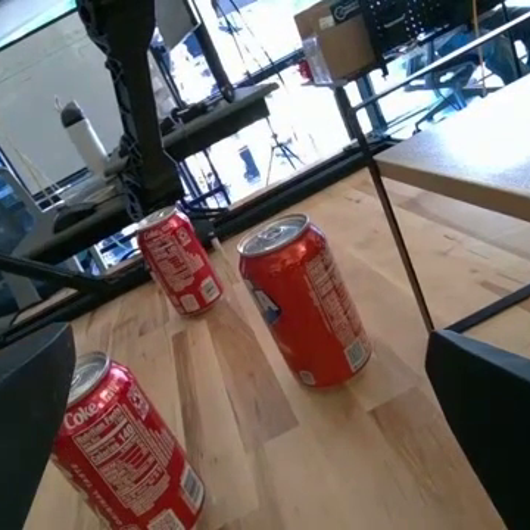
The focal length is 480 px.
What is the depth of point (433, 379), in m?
0.108
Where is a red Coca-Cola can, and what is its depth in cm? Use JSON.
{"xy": [117, 457], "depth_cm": 27.0}
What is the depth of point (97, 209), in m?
1.171
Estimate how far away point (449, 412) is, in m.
0.101
